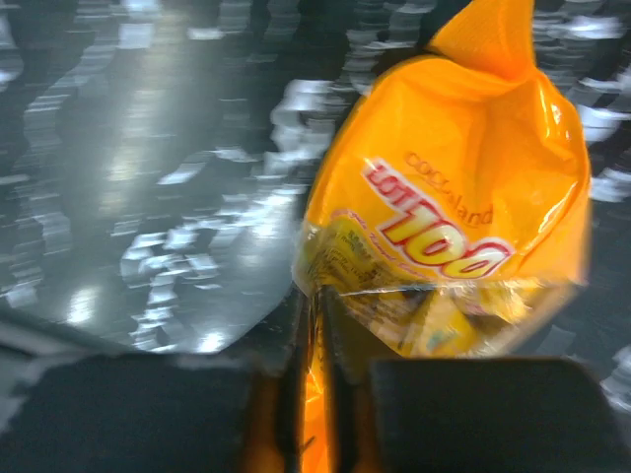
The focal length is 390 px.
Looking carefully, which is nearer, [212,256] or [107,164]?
[107,164]

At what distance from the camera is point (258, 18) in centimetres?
18.4

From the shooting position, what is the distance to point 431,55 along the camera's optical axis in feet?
0.64

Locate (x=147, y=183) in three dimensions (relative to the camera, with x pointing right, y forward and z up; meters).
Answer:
(-0.096, 0.214, 0.032)

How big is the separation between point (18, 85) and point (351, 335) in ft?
0.69

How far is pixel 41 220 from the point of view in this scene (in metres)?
0.22

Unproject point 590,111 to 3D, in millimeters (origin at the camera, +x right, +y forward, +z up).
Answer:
(150, 212, 72)

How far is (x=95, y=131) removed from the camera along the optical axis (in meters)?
0.20

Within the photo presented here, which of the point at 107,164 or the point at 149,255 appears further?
the point at 149,255

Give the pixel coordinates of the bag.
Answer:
(449, 217)

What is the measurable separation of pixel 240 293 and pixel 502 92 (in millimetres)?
184

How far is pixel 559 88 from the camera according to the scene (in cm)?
20.6

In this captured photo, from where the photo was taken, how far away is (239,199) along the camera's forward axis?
0.22 metres

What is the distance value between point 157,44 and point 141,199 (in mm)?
82

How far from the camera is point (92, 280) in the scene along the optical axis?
0.24 meters

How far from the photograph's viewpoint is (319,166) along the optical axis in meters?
0.22

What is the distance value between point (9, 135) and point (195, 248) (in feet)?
0.36

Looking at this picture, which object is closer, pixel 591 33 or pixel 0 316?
pixel 591 33
